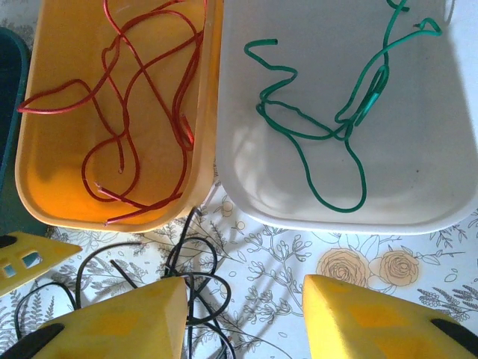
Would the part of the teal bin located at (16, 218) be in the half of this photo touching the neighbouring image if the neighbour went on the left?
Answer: yes
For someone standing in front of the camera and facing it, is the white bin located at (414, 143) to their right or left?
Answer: left
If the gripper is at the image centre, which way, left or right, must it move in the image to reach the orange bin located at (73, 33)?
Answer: left
